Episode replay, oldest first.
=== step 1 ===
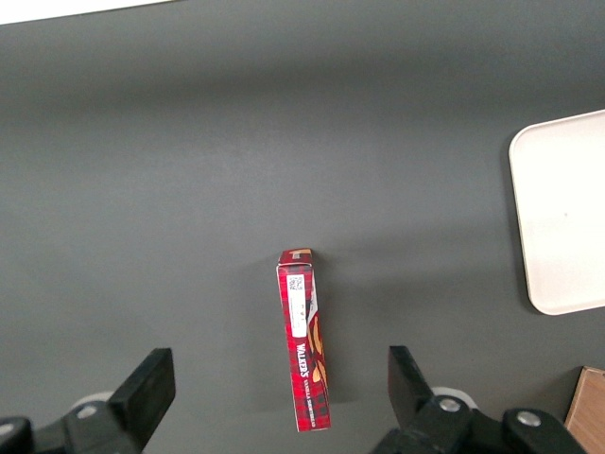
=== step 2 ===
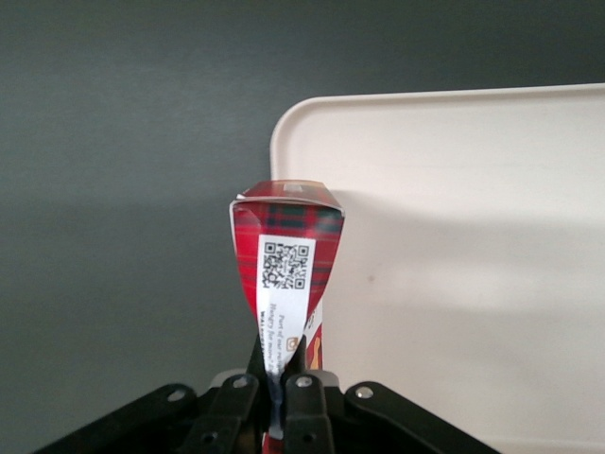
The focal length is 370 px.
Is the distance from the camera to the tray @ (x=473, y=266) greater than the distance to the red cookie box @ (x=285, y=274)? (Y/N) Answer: Y
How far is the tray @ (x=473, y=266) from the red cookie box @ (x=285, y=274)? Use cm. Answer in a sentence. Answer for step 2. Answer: The distance from the tray @ (x=473, y=266) to the red cookie box @ (x=285, y=274) is 18.5 cm.
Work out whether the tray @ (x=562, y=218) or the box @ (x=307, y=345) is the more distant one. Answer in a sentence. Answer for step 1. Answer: Comparing how far the tray @ (x=562, y=218) and the box @ (x=307, y=345) are from the camera, the farther is the tray.
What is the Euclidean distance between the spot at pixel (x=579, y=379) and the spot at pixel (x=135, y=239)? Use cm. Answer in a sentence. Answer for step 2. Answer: The distance separating the spot at pixel (x=579, y=379) and the spot at pixel (x=135, y=239) is roughly 35.2 cm.
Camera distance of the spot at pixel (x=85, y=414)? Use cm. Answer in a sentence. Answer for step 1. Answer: The distance between the camera and the spot at pixel (x=85, y=414) comes out to 10.1 cm.
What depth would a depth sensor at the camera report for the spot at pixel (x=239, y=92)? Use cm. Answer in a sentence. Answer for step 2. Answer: In camera coordinates, the spot at pixel (x=239, y=92) has a depth of 26.4 cm.
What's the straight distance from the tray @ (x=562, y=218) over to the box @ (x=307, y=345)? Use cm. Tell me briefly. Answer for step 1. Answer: From the tray @ (x=562, y=218) to the box @ (x=307, y=345) it is 39.2 cm.
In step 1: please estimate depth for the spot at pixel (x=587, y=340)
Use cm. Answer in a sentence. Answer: Measured from the camera, the spot at pixel (x=587, y=340) is 52.7 cm away.
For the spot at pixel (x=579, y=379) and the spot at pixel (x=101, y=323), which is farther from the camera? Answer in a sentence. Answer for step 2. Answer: Of the spot at pixel (x=579, y=379) and the spot at pixel (x=101, y=323), the more remote from the camera is the spot at pixel (x=101, y=323).
